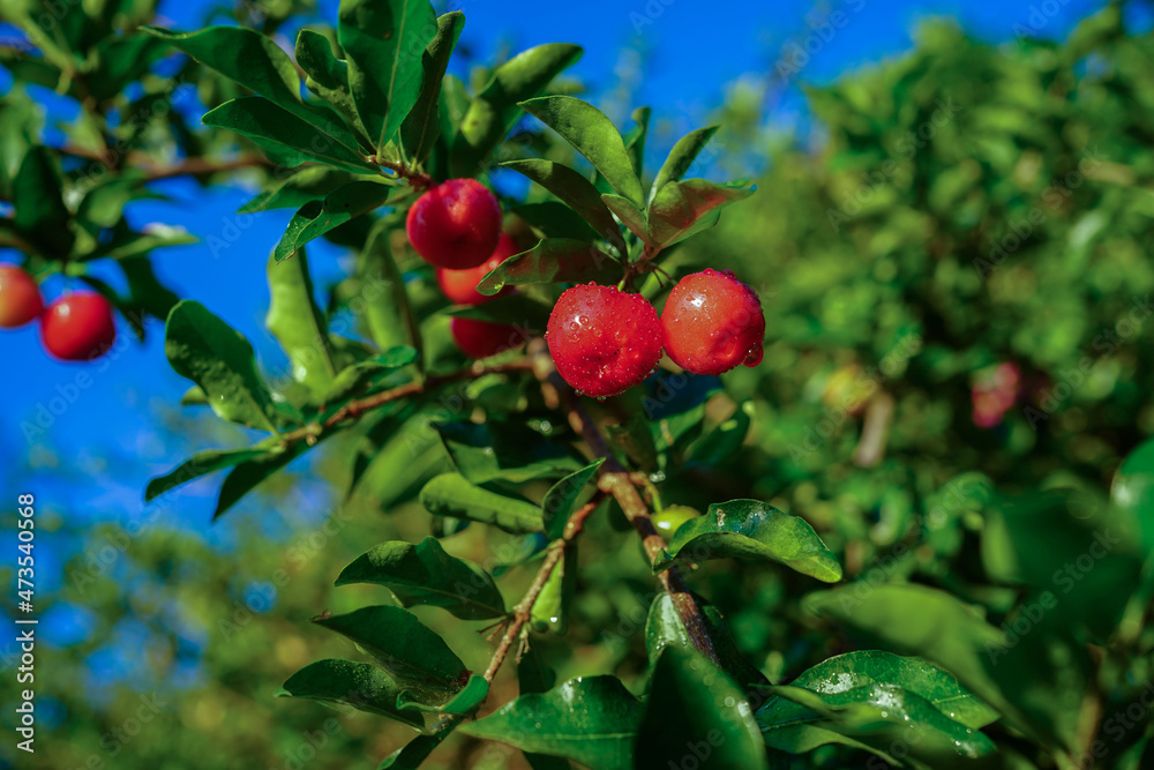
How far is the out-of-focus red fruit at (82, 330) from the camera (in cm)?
35.1
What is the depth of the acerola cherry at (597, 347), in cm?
24.5
